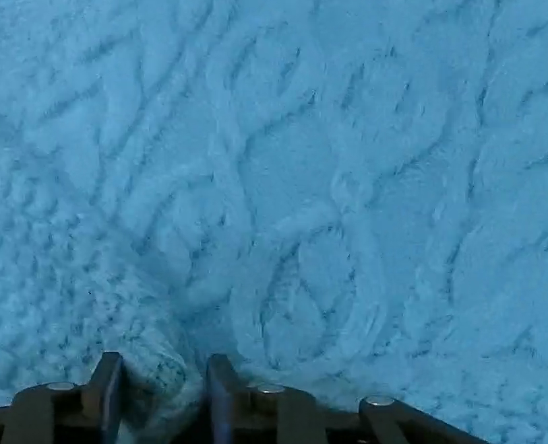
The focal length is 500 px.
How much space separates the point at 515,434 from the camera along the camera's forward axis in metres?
0.149

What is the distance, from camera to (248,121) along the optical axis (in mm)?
232

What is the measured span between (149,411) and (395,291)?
105 mm

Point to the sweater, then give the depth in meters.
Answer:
(313, 92), 0.234 meters

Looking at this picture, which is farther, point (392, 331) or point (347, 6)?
point (347, 6)

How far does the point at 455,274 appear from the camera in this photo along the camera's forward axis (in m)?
0.191

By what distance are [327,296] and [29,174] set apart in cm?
14.5

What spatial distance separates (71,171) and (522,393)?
22.3 centimetres

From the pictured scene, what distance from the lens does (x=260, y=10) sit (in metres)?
0.262

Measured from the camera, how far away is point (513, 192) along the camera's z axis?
0.662 feet

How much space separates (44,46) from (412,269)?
0.248 m

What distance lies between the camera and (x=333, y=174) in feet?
0.706

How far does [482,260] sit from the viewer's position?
7.54 inches

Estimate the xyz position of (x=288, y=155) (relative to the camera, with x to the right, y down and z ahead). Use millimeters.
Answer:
(7, -29, 222)

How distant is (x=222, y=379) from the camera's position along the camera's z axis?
0.112 meters

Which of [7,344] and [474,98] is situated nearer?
[7,344]

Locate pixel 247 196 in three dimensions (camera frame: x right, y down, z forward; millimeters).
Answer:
(-11, -11, 216)
